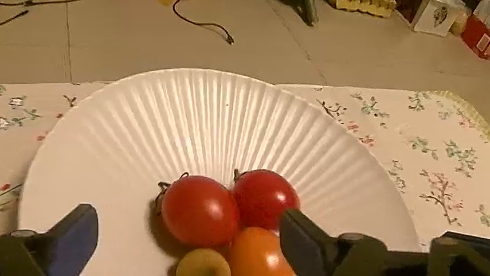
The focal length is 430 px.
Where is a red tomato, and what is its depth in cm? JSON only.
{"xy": [200, 214], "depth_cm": 19.6}
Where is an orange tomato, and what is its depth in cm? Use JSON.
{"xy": [260, 271], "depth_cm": 19.1}
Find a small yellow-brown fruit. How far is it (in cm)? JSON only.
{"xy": [203, 274], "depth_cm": 18.8}
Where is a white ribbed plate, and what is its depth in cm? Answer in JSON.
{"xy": [155, 126], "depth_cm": 24.0}
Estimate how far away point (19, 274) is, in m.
0.079
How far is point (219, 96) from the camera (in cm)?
26.2
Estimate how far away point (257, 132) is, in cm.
26.2
